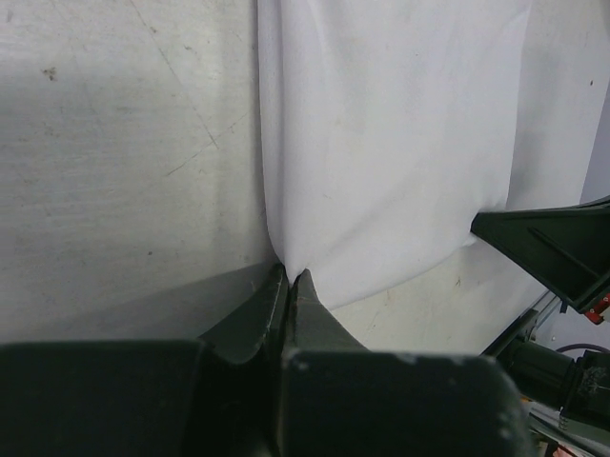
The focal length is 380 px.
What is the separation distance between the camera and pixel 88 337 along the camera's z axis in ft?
0.340

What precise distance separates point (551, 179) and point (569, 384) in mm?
221

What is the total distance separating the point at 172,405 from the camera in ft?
0.102

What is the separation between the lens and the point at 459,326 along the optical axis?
319 millimetres

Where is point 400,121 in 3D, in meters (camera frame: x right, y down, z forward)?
(0.048, -0.055, 0.183)

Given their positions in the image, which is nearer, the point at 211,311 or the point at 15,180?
the point at 15,180

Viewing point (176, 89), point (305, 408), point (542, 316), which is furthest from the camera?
point (542, 316)

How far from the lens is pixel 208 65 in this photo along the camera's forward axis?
11.0 centimetres

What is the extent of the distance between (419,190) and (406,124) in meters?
0.040

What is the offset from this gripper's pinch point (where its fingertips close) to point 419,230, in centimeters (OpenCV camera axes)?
(7.3, -1.8, 6.8)

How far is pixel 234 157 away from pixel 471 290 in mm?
265

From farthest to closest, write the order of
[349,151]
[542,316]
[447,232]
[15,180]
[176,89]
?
[542,316] → [447,232] → [349,151] → [176,89] → [15,180]

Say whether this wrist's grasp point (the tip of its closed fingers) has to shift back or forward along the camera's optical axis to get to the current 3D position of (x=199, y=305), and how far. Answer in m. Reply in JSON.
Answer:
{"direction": "back", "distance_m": 0.022}

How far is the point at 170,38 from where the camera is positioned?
101 mm

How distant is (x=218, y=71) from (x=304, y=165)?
0.045m

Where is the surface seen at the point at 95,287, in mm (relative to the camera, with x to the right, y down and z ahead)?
(-57, 15, 102)

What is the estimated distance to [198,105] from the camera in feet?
0.364

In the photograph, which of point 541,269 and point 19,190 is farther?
point 541,269

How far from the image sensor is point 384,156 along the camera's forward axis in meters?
0.181

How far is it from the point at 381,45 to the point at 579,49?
34.3cm

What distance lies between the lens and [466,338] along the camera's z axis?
339mm

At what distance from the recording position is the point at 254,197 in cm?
13.3

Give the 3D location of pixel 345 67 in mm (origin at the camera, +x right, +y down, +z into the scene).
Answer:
(17, -66, 148)

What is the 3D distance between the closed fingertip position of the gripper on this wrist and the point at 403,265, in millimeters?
88

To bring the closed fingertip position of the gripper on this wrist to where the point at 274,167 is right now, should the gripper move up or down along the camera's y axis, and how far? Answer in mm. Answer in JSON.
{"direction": "up", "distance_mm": 40}

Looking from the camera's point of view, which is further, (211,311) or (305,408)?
(211,311)

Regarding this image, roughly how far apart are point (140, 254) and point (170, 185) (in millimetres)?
22
